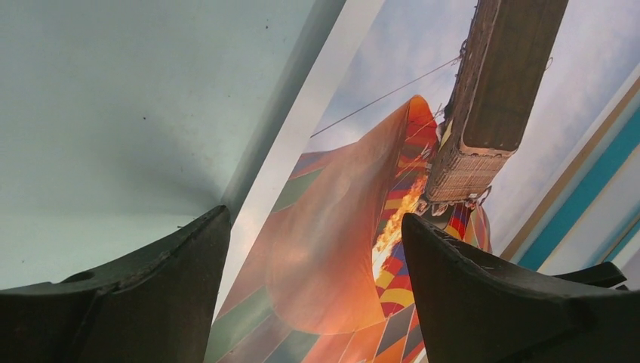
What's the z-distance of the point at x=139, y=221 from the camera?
13.2 centimeters
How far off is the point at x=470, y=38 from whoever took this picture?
16.8 centimeters
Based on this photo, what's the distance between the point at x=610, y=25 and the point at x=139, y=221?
31.8 centimeters
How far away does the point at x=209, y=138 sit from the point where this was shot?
12.9 centimeters
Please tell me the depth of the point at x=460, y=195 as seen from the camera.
24.0 centimeters
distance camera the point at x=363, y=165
17.6 centimeters
